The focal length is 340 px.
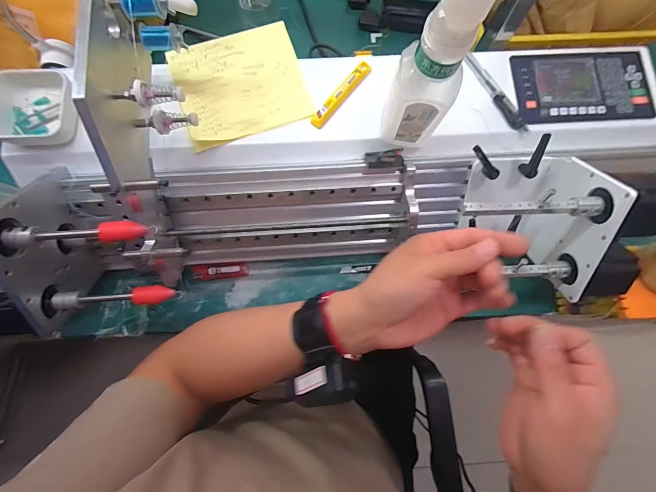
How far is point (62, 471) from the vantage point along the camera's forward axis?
25.6 centimetres

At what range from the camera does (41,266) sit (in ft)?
1.193

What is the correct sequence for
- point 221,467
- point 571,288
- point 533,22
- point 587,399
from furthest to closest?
point 533,22 > point 571,288 > point 221,467 > point 587,399

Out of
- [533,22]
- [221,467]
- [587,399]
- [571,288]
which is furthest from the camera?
[533,22]

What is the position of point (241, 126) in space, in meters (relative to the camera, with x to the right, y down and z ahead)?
(-0.102, -0.143, 0.401)

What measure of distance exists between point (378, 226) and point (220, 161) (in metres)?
0.213

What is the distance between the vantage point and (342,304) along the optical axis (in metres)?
0.303

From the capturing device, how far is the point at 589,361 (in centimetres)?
26.8

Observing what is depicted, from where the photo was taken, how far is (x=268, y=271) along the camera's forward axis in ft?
1.639

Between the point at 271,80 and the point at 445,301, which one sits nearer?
the point at 445,301

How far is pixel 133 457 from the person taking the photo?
287 millimetres

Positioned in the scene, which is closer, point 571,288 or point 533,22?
point 571,288

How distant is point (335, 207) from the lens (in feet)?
1.415

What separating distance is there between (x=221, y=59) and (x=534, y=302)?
54.5cm

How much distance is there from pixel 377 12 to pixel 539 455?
2.205 feet

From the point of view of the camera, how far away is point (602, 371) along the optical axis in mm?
263

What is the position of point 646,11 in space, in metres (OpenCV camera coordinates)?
(0.464, -0.341, 0.483)

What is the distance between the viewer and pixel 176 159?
386 millimetres

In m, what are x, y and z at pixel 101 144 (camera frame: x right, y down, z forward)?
(-0.195, -0.087, 0.292)

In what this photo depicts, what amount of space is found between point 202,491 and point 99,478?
8.8 centimetres

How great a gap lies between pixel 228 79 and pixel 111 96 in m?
0.145

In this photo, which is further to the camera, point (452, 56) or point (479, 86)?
point (479, 86)

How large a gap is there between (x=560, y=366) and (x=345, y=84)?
358mm
